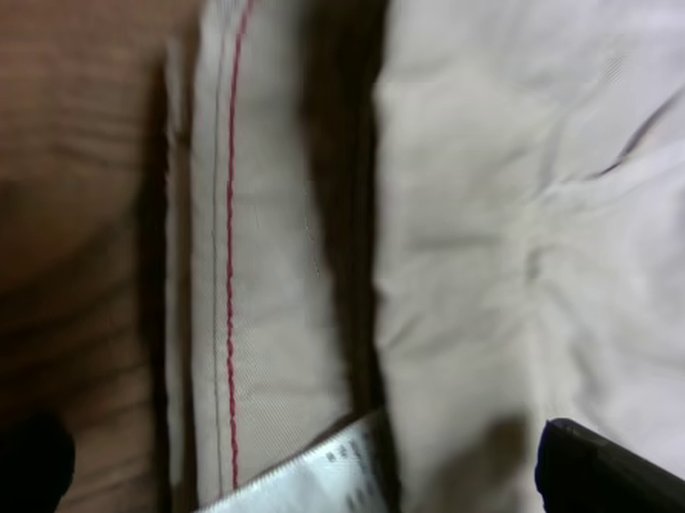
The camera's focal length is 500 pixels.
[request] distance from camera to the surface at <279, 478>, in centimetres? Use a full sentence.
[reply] Relative to the camera, the surface at <279, 478> sits at a depth of 11.9 cm.
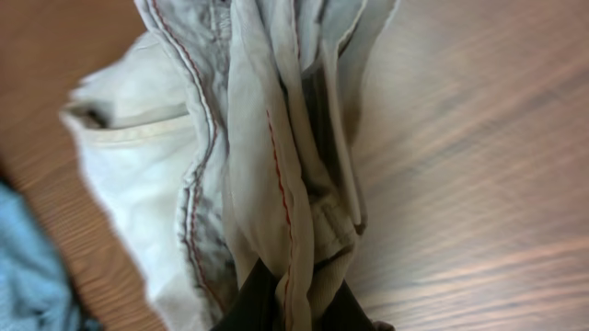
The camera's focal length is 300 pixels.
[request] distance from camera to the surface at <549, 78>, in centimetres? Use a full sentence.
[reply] Relative to the camera, the surface at <549, 78> sits at a depth of 19.1 cm.
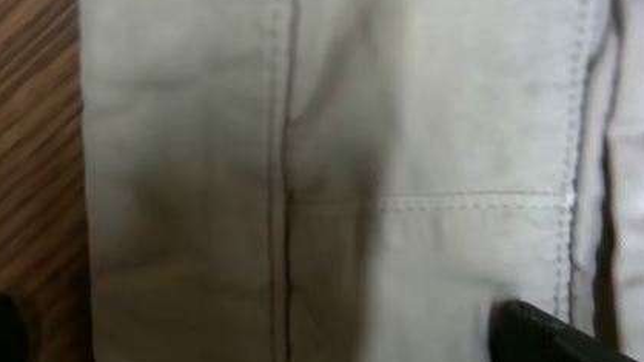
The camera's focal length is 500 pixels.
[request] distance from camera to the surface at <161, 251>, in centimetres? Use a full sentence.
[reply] Relative to the camera, the surface at <161, 251> sits at a depth of 10.0 cm.
